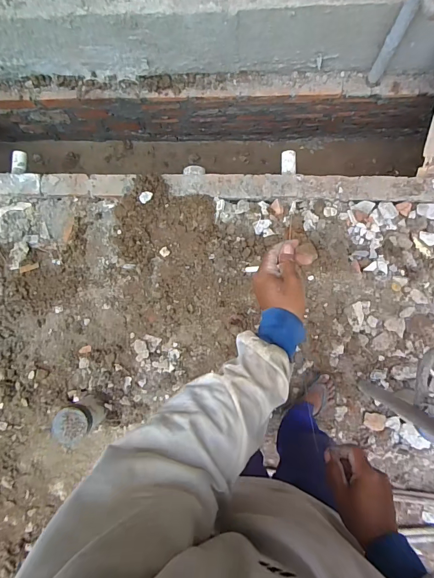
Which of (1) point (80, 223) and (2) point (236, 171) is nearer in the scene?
(1) point (80, 223)

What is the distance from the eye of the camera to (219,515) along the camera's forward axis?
0.410 metres

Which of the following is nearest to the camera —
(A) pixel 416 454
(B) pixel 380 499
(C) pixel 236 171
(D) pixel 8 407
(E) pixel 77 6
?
(B) pixel 380 499

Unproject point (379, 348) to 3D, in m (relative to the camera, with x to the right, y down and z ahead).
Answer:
(0.616, 0.225, 1.391)

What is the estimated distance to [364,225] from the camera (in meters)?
1.440

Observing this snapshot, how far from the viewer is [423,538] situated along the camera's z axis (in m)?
1.266

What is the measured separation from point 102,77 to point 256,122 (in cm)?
69.9

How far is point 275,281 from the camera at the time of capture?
50.7cm

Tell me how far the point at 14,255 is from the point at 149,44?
95.8cm

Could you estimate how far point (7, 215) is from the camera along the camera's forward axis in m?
1.526

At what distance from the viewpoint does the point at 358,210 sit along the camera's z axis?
4.765 ft

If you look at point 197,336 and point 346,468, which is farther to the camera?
point 197,336

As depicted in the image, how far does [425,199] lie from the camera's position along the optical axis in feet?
4.715

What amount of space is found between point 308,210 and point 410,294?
0.503 metres

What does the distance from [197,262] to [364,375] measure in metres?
0.765

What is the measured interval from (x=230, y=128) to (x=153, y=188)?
57.9cm

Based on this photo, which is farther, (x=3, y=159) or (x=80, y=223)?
(x=3, y=159)

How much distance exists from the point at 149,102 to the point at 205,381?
56.39 inches

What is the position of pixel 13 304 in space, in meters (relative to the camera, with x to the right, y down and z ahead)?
(-0.820, 0.064, 1.481)

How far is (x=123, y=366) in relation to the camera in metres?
1.429

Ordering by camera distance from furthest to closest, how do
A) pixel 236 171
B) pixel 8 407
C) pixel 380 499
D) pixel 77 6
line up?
pixel 236 171 > pixel 8 407 > pixel 77 6 > pixel 380 499

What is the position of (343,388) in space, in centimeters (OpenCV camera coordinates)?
(47.5, 37.2, 137.1)

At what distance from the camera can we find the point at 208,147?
1892mm
